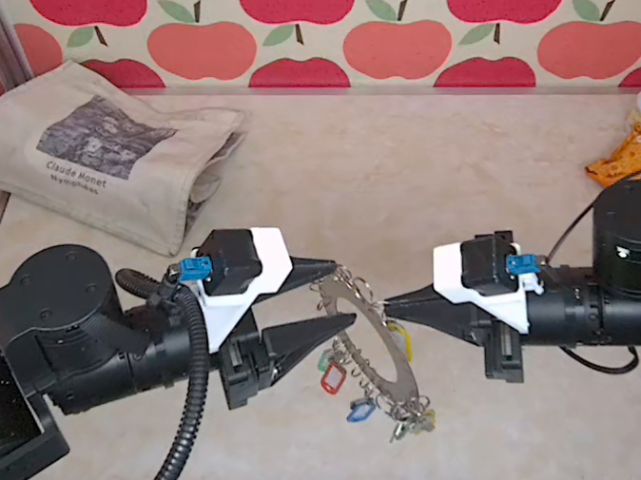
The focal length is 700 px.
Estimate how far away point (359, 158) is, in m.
1.15
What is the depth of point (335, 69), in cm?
126.0
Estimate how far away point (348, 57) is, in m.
1.24
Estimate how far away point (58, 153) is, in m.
1.06
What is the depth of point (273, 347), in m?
0.45
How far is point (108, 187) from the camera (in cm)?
102.8
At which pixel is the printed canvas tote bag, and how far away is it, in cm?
(74, 144), 106.1 cm
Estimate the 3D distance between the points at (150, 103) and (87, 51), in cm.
13.7
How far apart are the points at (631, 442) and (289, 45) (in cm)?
78.1
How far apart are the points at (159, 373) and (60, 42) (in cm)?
90.0
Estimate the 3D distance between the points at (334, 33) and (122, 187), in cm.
44.2
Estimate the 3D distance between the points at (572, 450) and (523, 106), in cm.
58.7
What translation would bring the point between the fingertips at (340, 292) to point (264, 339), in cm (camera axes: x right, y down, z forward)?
-5.1, 1.9, -6.2
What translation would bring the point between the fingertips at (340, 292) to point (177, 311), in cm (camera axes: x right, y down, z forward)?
-11.1, 0.3, -4.9
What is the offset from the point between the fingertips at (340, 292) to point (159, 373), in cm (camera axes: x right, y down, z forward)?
-12.0, 4.1, -6.1
